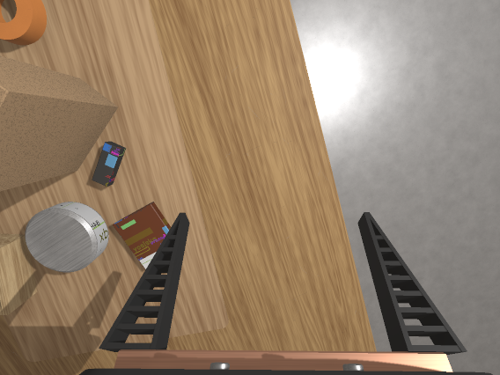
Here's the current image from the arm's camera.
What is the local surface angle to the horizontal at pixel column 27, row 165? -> 90°
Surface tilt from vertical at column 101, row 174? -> 90°
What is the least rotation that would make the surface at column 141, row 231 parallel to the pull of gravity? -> 90°
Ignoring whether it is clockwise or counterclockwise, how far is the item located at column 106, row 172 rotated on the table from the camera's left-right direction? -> 64°
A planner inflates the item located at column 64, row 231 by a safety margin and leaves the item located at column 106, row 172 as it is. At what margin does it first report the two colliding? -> 1.5 inches
